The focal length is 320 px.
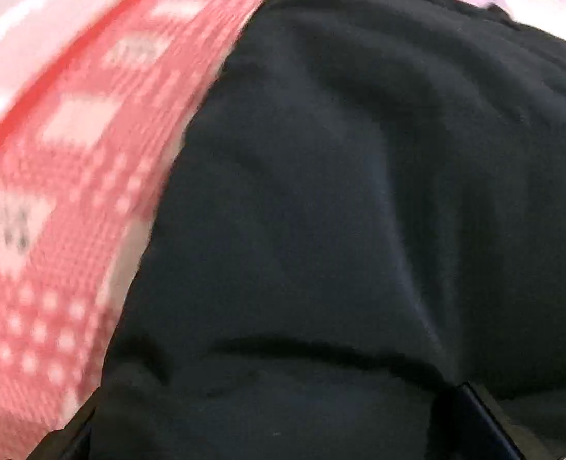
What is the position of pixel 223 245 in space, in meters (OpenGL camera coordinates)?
(-0.018, -0.005, -0.100)

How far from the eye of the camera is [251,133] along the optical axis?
0.116m

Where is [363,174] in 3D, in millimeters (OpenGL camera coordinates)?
(29, 20, -114)

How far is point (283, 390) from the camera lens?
88 mm

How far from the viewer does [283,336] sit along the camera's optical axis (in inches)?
3.70

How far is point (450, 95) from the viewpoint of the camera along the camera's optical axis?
0.430ft

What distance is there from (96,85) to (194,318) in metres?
0.140

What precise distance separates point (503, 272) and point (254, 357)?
0.098m

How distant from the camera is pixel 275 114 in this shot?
0.398 feet

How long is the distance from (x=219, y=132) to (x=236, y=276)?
0.178 ft

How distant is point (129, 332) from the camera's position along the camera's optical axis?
90 millimetres

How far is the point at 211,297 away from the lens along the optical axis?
94mm

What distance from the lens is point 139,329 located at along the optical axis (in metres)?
0.090

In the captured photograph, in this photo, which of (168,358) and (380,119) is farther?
(380,119)

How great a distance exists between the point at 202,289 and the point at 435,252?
8.2 cm

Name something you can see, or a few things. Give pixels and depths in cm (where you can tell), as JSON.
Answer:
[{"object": "red-and-white checked blanket", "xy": [21, 244]}, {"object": "large dark navy garment", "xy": [392, 233], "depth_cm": 10.9}]
